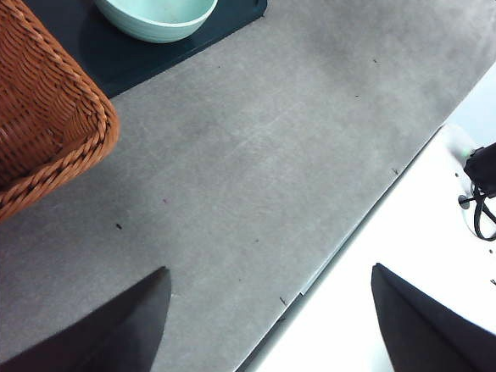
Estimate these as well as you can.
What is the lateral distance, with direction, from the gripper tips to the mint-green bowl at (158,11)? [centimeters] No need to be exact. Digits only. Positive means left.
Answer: 12
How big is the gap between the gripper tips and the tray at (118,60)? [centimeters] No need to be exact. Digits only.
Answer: 32
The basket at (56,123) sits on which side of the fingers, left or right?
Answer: left
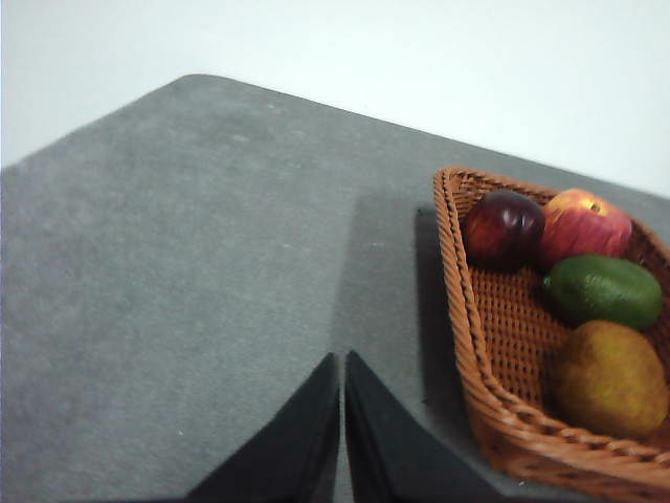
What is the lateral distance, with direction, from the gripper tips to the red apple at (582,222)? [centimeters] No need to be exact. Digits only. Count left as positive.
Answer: -18
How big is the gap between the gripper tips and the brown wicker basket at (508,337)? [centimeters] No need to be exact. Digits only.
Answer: 23
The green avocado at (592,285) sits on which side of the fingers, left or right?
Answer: right
